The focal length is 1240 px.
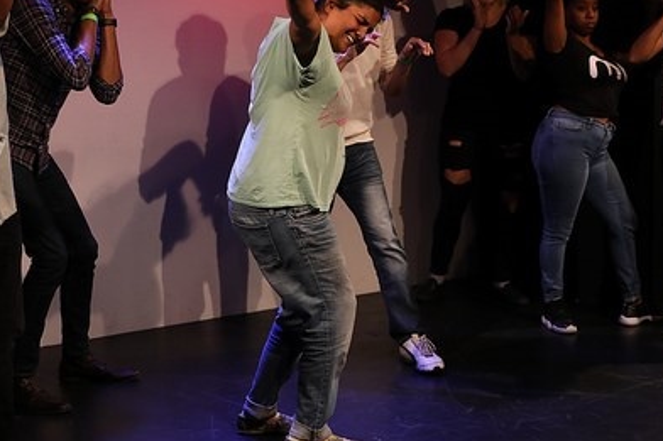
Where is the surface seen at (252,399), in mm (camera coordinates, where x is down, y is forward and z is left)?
(530, 3670, 232)

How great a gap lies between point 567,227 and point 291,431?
1.87m

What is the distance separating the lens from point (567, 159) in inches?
192

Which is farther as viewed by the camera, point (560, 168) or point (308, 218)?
point (560, 168)

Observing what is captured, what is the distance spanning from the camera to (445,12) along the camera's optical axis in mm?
5317

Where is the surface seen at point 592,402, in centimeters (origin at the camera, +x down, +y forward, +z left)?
(59, 405, -84)

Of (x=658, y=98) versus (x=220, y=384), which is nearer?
(x=220, y=384)

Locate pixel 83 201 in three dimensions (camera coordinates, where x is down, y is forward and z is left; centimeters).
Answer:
(-7, 475, 96)

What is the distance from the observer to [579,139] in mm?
4870

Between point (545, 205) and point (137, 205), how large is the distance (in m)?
1.61

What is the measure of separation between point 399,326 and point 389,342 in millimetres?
402

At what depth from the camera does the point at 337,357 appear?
3.41 metres

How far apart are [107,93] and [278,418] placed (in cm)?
117

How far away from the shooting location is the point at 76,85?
3.62 metres

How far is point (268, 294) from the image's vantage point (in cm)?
537

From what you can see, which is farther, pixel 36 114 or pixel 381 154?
pixel 381 154

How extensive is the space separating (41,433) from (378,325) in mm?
1767

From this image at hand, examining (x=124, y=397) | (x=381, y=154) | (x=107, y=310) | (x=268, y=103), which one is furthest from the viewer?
(x=381, y=154)

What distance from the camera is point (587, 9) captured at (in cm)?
493

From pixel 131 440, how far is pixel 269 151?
1.01 m

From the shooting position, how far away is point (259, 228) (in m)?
3.32

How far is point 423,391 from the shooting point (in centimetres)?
418

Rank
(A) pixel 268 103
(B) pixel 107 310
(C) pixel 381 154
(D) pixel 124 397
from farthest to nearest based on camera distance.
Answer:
(C) pixel 381 154, (B) pixel 107 310, (D) pixel 124 397, (A) pixel 268 103
